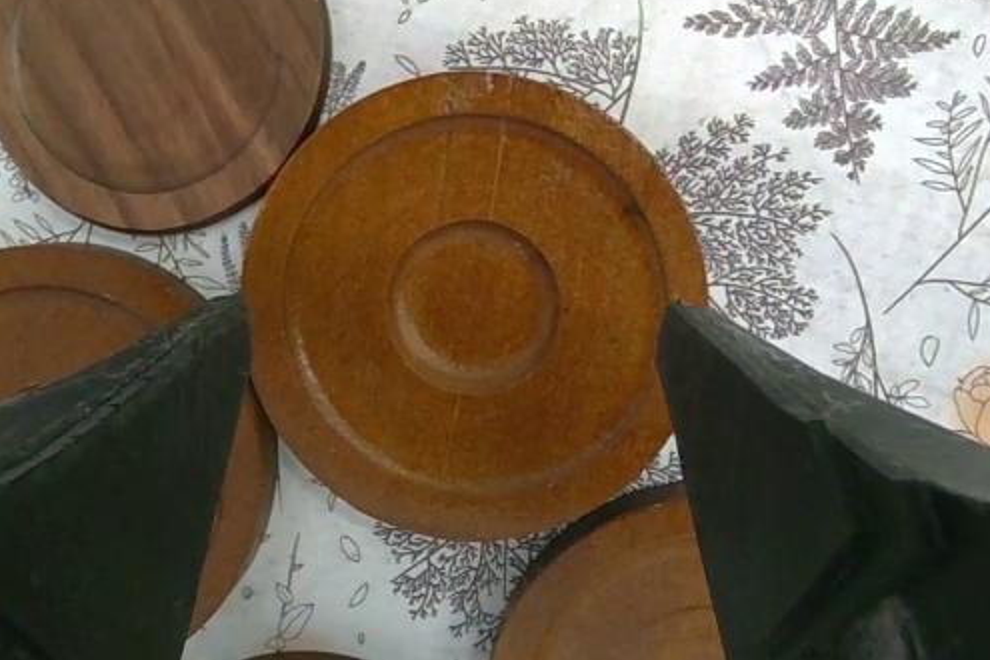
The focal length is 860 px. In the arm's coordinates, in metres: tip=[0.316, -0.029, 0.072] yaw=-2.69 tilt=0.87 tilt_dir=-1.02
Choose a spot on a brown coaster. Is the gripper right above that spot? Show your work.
Brown coaster: at (153, 13)
Spot straight below the gripper: (485, 298)
Gap right in the image ~ -0.081 m
Gap up in the image ~ 0.068 m
Image right, in the arm's axes = (cos(yaw), sin(yaw)) = (cos(-2.69), sin(-2.69)) = (-0.900, -0.436)
Image up, in the arm's axes = (-sin(yaw), cos(yaw)) = (0.436, -0.900)
Move = gap right * image right + gap up * image up = -0.081 * (-0.900, -0.436) + 0.068 * (0.436, -0.900) = (0.103, -0.026) m
Goal = tip + move = (0.316, -0.029) + (0.103, -0.026) = (0.419, -0.055) m
Length of the move = sqrt(0.103**2 + (-0.026)**2) = 0.106 m
Lined up (within 0.02 m)? 0.106 >= 0.02, so no
